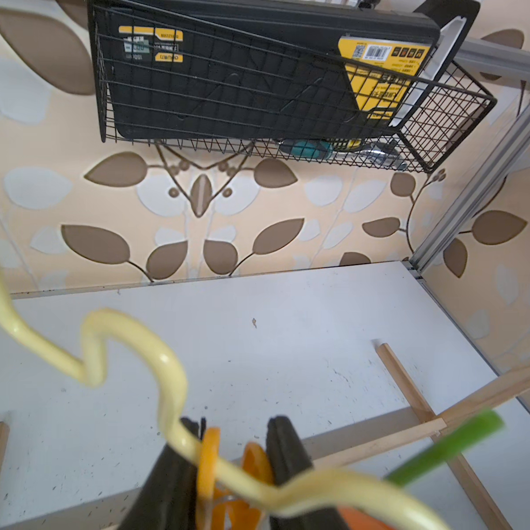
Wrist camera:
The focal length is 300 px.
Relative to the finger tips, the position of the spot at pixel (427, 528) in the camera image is lower.
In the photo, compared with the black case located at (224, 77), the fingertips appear lower.
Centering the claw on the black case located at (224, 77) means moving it 0.7 centimeters to the left and 10.4 centimeters up.
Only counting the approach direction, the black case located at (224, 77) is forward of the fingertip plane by 18.7 centimeters.
